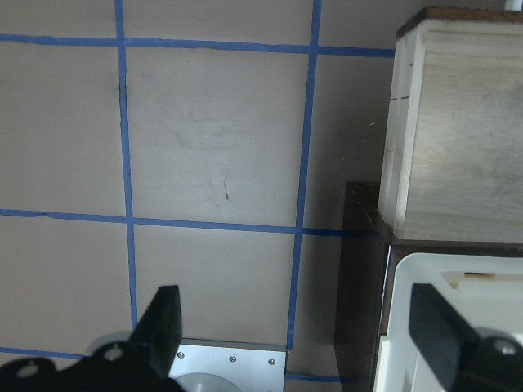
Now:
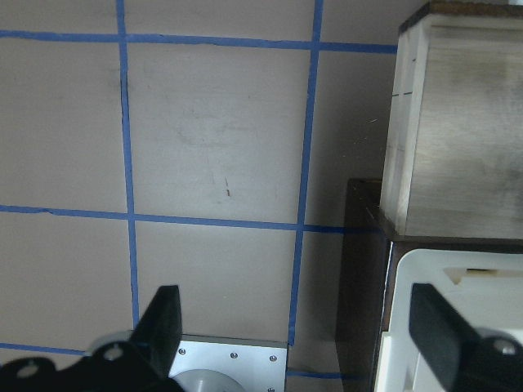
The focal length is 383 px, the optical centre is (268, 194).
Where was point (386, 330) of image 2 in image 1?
[385, 334]
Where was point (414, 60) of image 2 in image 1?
[412, 64]
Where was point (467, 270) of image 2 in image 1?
[465, 274]
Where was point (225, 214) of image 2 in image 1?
[224, 217]
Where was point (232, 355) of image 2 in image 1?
[231, 359]
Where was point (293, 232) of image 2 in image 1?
[292, 235]
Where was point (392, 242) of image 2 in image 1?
[390, 246]
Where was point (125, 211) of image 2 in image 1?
[123, 214]
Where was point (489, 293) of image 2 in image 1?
[486, 297]
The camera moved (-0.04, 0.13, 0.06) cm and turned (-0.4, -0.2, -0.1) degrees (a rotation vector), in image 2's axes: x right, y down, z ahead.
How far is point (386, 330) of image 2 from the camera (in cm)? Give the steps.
In image 1: (385, 334)
Lens distortion: small
With the camera's turn undone = (385, 334) rotated by (0.4, 0.2, 0.1) degrees = (386, 331)
Disparity in y = 331 - 330 = 1 px, too small to triangulate
Depth ≈ 32.1 cm
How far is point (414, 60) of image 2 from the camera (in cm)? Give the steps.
In image 1: (412, 64)
Lens distortion: small
With the camera's turn undone = (412, 64) rotated by (0.4, 0.2, 0.1) degrees = (414, 61)
Disparity in y = 61 - 60 = 1 px, too small to triangulate
Depth ≈ 31.5 cm
